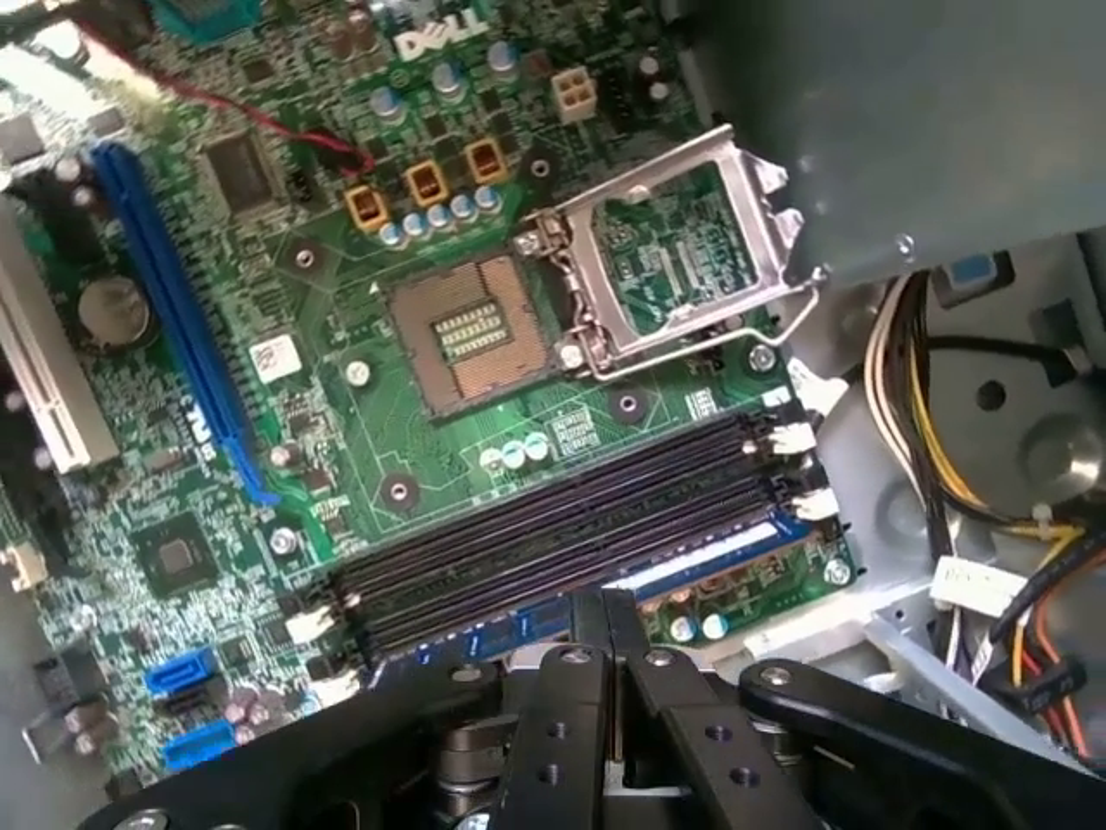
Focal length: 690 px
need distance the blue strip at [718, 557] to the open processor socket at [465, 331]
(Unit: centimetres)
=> ~9.7 centimeters
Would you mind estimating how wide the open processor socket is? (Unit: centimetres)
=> ~3.9 centimeters
